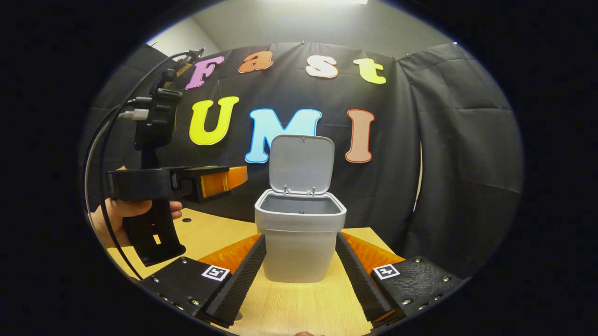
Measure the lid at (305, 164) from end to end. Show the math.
Real size ≈ 19.3 cm
Endpoints: (269, 163), (332, 166)
Apparent size = √((332 - 269)² + (166 - 163)²) = 63 px
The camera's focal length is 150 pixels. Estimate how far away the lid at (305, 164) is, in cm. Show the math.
Depth = focal length · real size / apparent size = 150 · 19.3 / 63 = 46.0 cm
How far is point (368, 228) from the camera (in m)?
0.721
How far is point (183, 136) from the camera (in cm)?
64.1
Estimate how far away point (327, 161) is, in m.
0.448
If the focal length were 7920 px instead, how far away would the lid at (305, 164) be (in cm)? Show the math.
Depth = focal length · real size / apparent size = 7920 · 19.3 / 63 = 2426.3 cm
